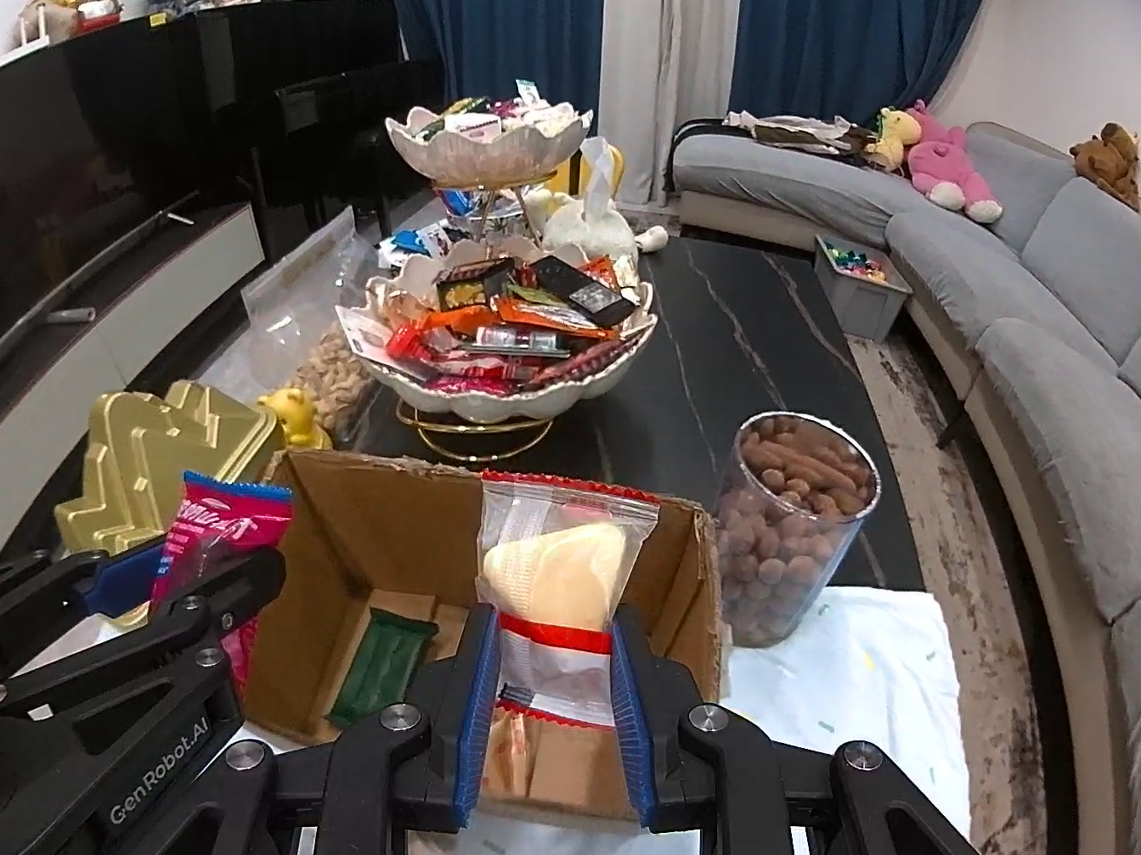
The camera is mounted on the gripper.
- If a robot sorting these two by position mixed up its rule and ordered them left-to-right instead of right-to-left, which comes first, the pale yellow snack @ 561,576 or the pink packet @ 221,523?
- The pink packet
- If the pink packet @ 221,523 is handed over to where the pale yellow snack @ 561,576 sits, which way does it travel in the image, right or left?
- Right
